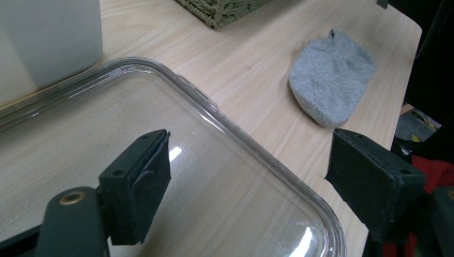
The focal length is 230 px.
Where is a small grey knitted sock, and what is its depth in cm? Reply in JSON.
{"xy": [331, 73], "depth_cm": 24.2}
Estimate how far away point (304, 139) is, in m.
0.191
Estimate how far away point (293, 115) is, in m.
0.201
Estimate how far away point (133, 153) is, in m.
0.076
